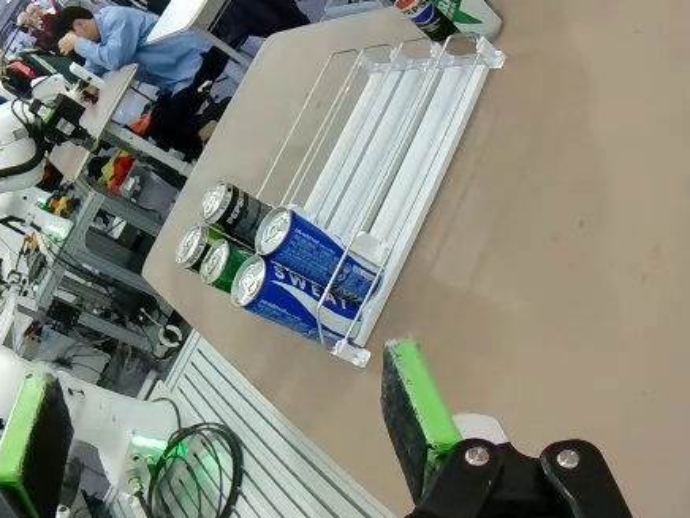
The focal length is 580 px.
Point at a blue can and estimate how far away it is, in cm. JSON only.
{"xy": [290, 239], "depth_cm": 53.1}
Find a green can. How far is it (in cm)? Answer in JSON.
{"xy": [223, 259], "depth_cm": 60.4}
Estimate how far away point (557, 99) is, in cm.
51.4
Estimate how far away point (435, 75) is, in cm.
68.1
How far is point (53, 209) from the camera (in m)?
2.817
